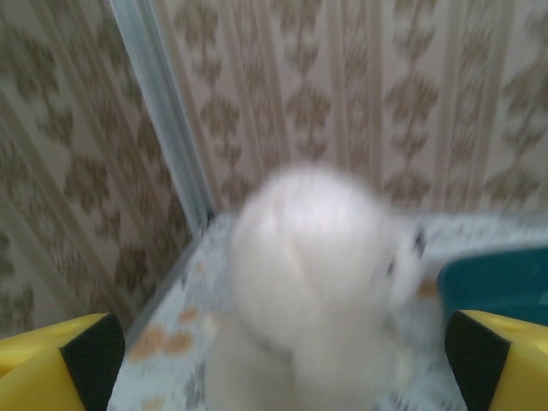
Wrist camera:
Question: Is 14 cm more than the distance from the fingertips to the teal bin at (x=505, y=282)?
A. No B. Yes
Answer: A

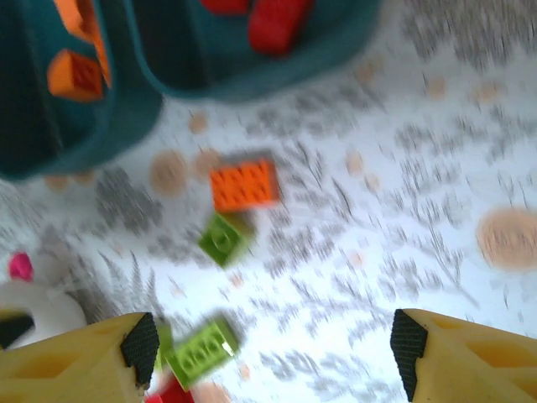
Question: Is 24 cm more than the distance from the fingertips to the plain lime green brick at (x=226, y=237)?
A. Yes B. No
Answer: A

